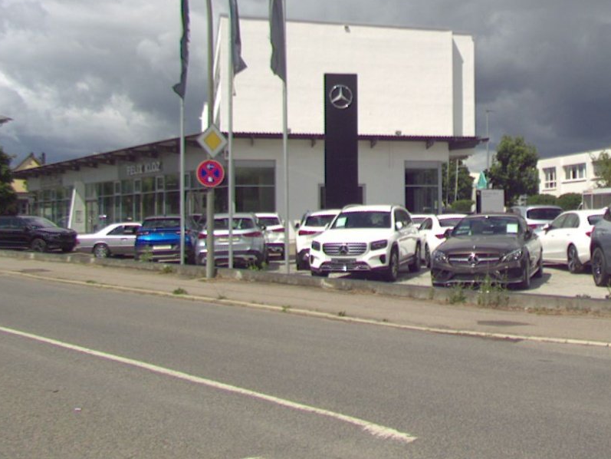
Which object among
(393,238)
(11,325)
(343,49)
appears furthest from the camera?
(343,49)

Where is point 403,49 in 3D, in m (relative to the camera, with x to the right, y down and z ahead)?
(5.16, -9.19, 39.60)

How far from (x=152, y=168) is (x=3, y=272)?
76.3 ft

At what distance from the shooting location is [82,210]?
190 feet

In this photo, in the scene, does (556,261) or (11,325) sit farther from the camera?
(556,261)

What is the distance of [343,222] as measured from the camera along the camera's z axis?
17567mm

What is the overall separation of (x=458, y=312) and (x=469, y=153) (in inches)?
1196

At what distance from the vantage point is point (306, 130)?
38.9 meters

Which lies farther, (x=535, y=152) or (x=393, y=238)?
(x=535, y=152)

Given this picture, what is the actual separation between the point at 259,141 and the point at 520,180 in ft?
45.6

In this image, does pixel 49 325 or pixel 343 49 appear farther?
pixel 343 49

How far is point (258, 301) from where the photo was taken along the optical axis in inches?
558

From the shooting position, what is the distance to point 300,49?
3889 centimetres

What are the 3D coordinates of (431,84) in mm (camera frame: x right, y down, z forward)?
(6702, -7515, 39889)

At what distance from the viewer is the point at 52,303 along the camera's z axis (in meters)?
14.8

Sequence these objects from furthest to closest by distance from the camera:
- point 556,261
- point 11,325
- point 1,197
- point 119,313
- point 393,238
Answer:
point 1,197 > point 556,261 > point 393,238 > point 119,313 > point 11,325

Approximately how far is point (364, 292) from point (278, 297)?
62.5 inches

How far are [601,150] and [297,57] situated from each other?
112 feet

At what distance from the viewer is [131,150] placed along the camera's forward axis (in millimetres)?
45130

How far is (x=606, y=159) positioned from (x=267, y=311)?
4442 centimetres

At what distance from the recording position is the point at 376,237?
16089 millimetres

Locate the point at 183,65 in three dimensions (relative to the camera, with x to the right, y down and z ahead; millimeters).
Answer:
(-3289, -4419, 21743)

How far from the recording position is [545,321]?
1048cm
